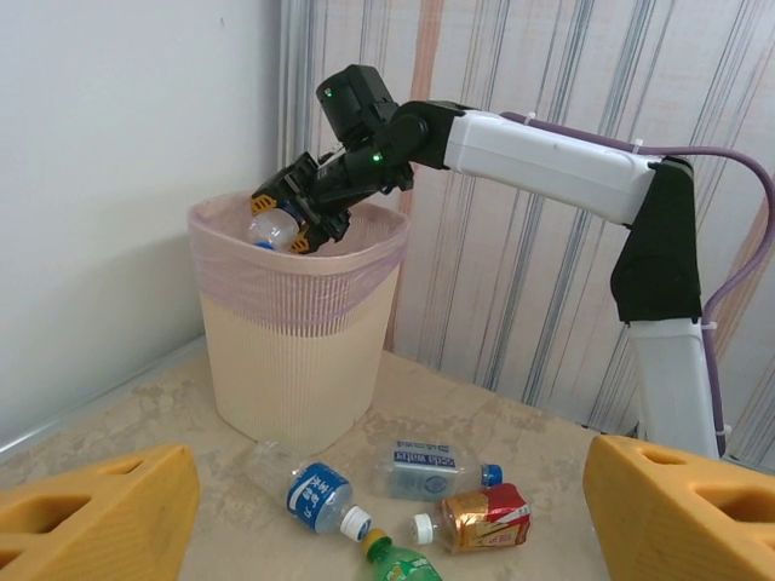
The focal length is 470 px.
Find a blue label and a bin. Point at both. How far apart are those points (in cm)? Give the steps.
Blue label: at (319, 481), depth ≈ 52.5 cm
Bin: at (294, 323), depth ≈ 52.7 cm
Difference in the image plane ≈ 17.8 cm
Depth difference = 52.7 - 52.5 = 0.2 cm
Distance = sqrt(difference in the image plane^2 + depth difference^2) = sqrt(17.8^2 + 0.2^2) = 17.8 cm
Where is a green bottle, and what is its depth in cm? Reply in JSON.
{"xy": [396, 563], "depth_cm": 45.5}
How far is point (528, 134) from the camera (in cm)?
41.3
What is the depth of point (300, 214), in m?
0.55
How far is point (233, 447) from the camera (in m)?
0.64
